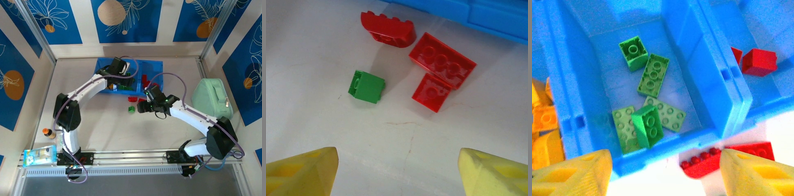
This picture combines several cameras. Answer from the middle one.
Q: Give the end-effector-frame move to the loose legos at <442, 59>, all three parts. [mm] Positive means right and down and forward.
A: 46, -33, 101
